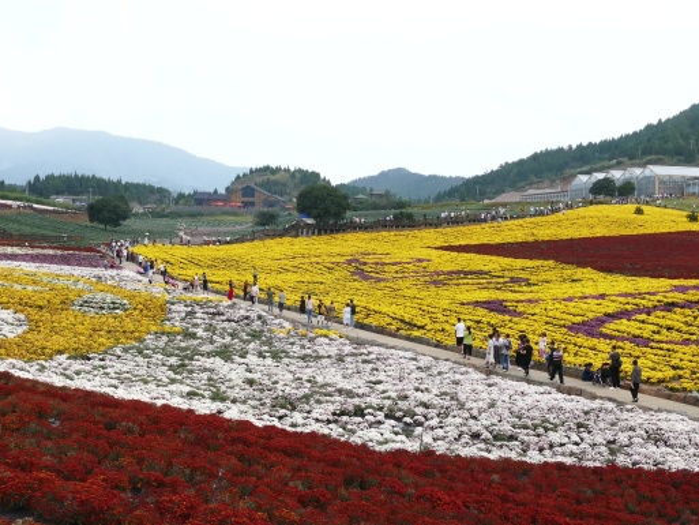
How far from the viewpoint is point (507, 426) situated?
77.3 ft

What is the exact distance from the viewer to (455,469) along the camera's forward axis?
55.5 ft

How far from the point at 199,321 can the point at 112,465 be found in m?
26.4

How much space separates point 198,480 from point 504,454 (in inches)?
385

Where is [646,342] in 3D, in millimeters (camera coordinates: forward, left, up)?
(36946, -13050, -3537)

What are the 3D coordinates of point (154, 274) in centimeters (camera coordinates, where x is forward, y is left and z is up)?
(6413, 1514, -96)

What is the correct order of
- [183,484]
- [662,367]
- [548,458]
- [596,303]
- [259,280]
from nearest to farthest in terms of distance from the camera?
[183,484] → [548,458] → [662,367] → [596,303] → [259,280]

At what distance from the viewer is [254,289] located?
46.7m

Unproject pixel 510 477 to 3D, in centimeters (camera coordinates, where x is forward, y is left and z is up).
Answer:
(1682, -323, -433)

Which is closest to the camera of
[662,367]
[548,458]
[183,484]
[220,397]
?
[183,484]

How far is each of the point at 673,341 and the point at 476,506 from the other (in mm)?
26197

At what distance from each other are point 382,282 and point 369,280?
2.56 m

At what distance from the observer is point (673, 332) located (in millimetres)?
39260

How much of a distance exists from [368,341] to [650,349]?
11.8m

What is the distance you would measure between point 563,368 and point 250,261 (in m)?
47.6

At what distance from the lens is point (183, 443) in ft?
51.4

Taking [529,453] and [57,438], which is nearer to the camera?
[57,438]

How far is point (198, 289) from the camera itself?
5217 cm

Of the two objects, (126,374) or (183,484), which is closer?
(183,484)

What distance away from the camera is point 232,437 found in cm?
1665

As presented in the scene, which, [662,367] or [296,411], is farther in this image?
[662,367]

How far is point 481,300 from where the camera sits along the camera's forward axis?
1950 inches

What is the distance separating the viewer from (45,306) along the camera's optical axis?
39.1 metres
